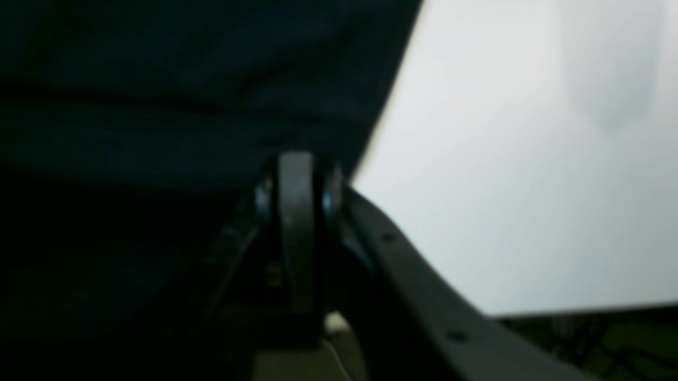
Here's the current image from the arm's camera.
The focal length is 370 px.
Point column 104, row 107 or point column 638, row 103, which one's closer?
point column 104, row 107

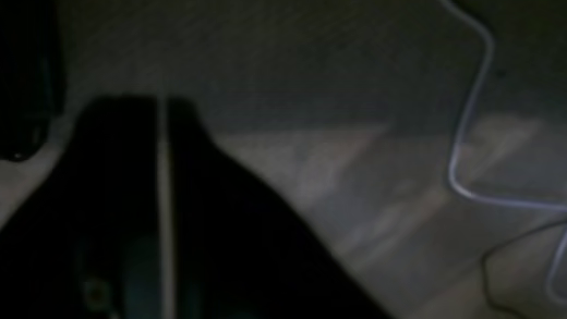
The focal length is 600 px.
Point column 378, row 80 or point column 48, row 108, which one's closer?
point column 48, row 108

